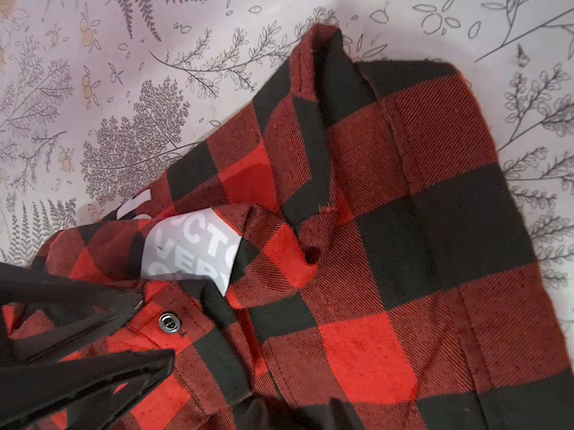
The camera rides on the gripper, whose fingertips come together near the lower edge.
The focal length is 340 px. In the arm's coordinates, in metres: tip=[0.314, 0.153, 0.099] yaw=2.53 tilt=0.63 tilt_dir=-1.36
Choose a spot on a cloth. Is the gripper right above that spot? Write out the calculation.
Cloth: pixel (382, 306)
Spot straight below the gripper: (366, 335)
Error right in the picture ~ 0.008 m
Error up in the picture ~ 0.014 m
Picture right, in the arm's axes = (cos(yaw), sin(yaw)) = (cos(2.53), sin(2.53)) = (-0.819, 0.574)
Picture up, in the arm's axes = (-sin(yaw), cos(yaw)) = (-0.574, -0.819)
Move = error right * picture right + error up * picture up = 0.008 * (-0.819, 0.574) + 0.014 * (-0.574, -0.819) = (-0.015, -0.007) m
Target = tip + move = (0.314, 0.153) + (-0.015, -0.007) = (0.299, 0.146) m
Distance to move = sqrt((-0.015)**2 + (-0.007)**2) = 0.017 m
Lined up (within 0.02 m)? 0.017 < 0.02, so yes
